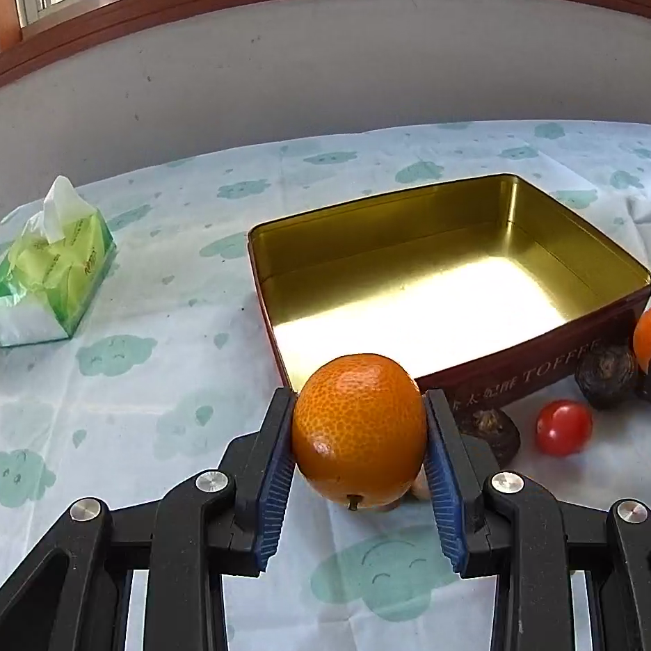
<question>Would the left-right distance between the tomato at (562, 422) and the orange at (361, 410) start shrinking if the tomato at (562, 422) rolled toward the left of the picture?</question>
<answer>Yes</answer>
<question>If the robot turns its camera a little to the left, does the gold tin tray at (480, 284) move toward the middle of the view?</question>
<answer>No</answer>
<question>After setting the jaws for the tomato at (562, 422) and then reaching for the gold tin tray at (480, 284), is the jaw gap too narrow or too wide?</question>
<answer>Too narrow</answer>
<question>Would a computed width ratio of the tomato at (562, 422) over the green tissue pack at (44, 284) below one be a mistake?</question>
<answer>No</answer>
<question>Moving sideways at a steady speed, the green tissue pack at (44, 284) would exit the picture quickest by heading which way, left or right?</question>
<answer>Left</answer>
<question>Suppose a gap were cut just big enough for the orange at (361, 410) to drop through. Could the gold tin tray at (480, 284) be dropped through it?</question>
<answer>No</answer>
